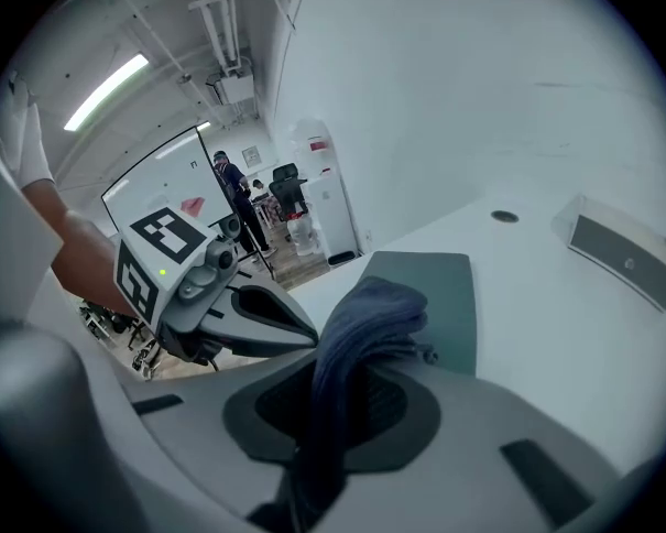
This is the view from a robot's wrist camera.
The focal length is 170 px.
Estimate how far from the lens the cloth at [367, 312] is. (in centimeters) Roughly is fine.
approximately 9 centimeters
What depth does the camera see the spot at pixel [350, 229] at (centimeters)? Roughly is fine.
approximately 143 centimeters
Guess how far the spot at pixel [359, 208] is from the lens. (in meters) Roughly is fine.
approximately 1.18 meters
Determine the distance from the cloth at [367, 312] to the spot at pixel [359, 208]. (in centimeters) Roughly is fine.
approximately 120 centimeters
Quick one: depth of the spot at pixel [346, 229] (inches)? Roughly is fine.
approximately 56 inches
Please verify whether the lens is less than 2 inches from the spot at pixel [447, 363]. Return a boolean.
false
